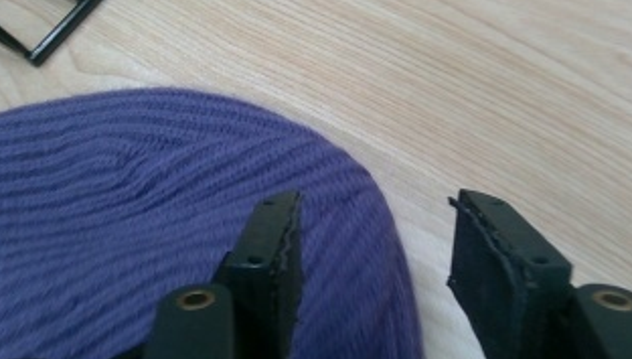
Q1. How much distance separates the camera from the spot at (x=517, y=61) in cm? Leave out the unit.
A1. 16.5

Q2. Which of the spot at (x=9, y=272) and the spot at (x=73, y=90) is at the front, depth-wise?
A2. spot at (x=9, y=272)

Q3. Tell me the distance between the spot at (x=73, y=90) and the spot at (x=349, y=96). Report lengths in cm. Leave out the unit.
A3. 11.1

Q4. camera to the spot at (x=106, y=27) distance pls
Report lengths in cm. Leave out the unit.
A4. 19.3

